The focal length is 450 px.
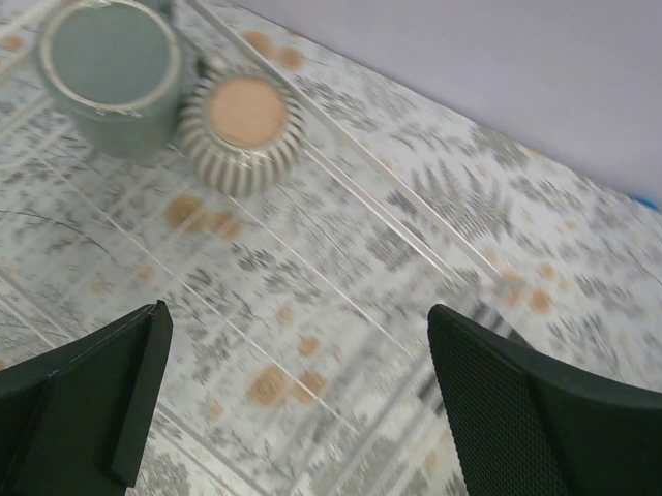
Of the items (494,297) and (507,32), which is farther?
(494,297)

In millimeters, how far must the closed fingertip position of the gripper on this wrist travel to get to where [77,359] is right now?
72

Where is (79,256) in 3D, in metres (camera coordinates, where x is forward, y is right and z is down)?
(0.388, -0.229, 0.008)

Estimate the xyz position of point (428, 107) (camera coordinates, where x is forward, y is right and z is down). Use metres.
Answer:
(0.530, 0.114, -0.164)

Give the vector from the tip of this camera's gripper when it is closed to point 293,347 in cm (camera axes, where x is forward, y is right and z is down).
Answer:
(27.9, -2.5, 7.6)

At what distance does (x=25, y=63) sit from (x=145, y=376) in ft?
1.418

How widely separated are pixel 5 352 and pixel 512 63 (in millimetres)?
540

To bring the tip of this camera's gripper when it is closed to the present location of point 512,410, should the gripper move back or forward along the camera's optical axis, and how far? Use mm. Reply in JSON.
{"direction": "back", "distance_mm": 58}

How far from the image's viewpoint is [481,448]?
105mm

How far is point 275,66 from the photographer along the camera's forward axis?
483mm

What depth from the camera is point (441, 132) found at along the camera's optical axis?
528mm

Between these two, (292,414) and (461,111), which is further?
(461,111)

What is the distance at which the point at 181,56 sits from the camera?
0.319 meters

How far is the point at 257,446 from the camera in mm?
399

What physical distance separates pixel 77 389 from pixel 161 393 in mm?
333

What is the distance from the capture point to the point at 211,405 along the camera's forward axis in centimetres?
39.5

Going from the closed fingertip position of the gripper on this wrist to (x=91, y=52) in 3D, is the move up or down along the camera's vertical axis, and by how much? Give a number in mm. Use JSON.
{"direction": "up", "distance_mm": 158}

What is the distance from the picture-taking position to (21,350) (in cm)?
35.9

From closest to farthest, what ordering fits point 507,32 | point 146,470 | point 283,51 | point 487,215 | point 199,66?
point 199,66 → point 146,470 → point 507,32 → point 283,51 → point 487,215

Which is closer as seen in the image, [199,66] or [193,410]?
[199,66]

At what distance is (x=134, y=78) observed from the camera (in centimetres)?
30.5

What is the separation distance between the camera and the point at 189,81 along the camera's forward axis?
12.85 inches

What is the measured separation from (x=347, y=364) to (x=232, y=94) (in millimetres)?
270

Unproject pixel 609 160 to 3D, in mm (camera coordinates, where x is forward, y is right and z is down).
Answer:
(548, 331, -104)

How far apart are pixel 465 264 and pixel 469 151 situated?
136 millimetres

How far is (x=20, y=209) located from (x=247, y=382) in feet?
0.852

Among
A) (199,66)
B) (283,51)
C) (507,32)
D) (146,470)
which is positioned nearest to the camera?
(199,66)
